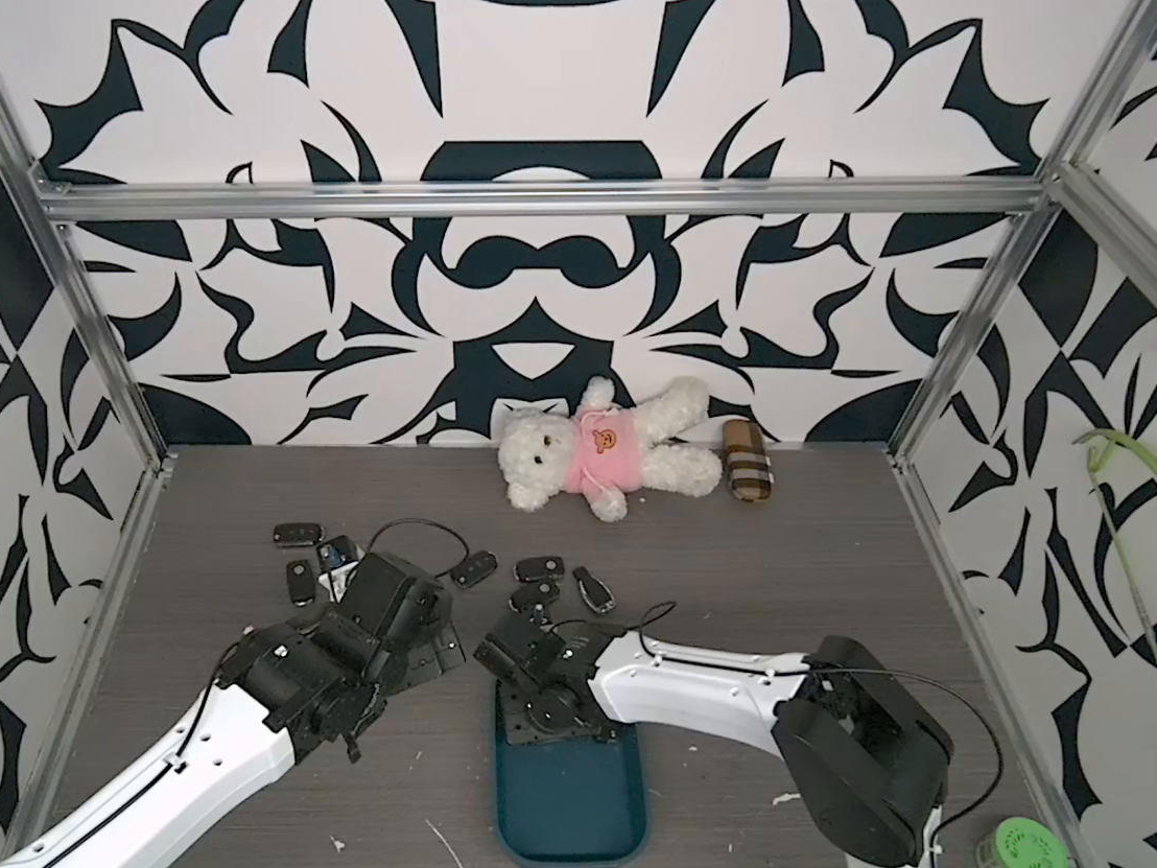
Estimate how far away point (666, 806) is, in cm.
88.3
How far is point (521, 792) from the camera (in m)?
0.879
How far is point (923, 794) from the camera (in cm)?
51.4
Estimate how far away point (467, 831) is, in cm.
86.4
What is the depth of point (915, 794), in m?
0.511
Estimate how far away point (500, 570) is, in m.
1.079
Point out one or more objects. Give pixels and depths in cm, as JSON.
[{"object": "black chrome smart key", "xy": [593, 589], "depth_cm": 105.1}, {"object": "black key fob edge", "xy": [527, 570], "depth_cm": 106.5}, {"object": "green tape roll", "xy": [1019, 857], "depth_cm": 80.5}, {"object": "white teddy bear pink shirt", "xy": [607, 451], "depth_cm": 111.2}, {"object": "brown plaid cylinder toy", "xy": [750, 470], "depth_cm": 116.0}, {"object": "black key fob tilted", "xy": [471, 569], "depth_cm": 106.3}]
